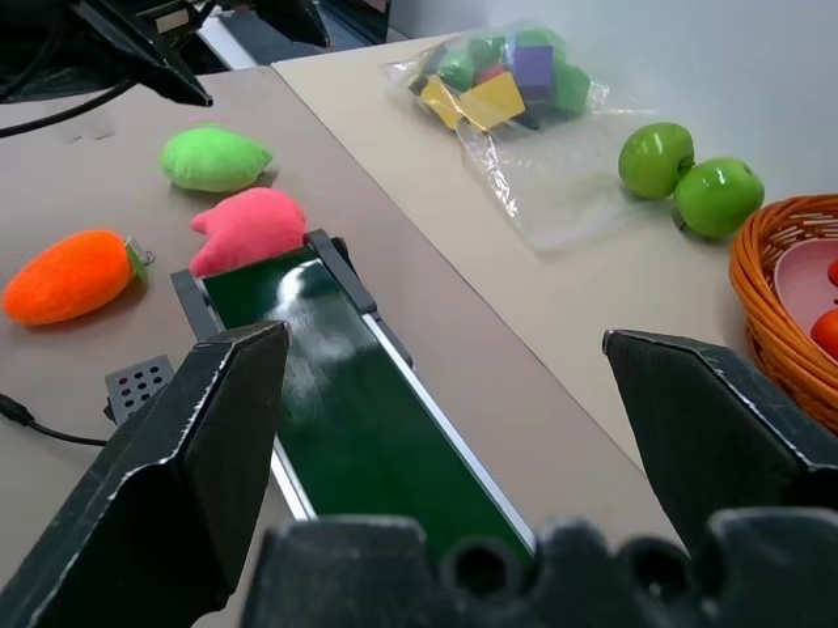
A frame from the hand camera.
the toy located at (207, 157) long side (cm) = 10.2
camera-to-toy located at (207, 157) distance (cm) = 48.1
